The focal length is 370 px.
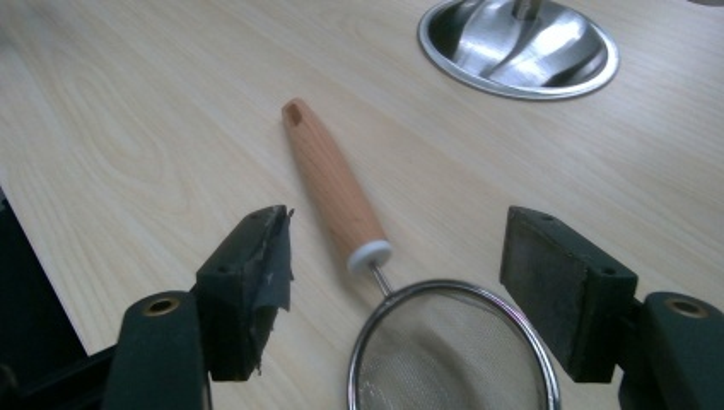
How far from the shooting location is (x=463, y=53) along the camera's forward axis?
0.27 meters

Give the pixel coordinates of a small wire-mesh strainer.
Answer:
(453, 354)

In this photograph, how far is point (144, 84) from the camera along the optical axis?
9.83 inches

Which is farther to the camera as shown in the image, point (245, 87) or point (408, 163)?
point (245, 87)

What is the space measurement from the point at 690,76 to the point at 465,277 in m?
0.24

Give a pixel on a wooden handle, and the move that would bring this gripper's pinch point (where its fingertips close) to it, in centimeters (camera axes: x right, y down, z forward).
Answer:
[335,185], offset (-2.1, -1.6, 6.3)

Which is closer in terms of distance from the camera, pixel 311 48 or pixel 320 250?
pixel 320 250

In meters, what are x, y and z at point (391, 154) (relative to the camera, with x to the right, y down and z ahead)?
(0.017, -0.029, 0.212)

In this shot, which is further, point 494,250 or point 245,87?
point 245,87

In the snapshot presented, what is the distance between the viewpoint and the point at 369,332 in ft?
0.49

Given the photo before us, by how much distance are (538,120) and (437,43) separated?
94 millimetres

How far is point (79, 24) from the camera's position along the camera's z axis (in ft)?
0.96

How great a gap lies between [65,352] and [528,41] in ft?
1.08

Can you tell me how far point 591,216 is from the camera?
188 mm

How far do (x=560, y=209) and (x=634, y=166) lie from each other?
59mm

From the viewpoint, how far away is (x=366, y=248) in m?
0.15

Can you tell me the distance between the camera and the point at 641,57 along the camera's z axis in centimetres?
27.0

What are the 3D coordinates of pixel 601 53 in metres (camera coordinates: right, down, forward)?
(0.172, -0.108, 0.264)

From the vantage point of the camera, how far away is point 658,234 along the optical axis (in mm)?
182
